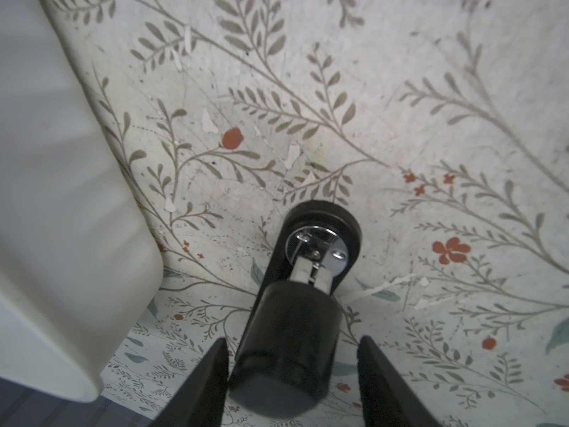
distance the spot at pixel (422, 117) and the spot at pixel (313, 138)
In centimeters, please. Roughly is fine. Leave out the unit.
4
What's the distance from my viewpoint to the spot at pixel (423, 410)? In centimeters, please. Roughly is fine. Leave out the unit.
6
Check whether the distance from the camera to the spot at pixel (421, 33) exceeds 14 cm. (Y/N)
N.
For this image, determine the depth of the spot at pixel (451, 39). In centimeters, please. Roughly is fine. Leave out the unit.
7
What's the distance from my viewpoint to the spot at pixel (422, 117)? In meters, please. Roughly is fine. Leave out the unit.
0.08
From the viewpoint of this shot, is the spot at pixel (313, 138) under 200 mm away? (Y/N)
Y.
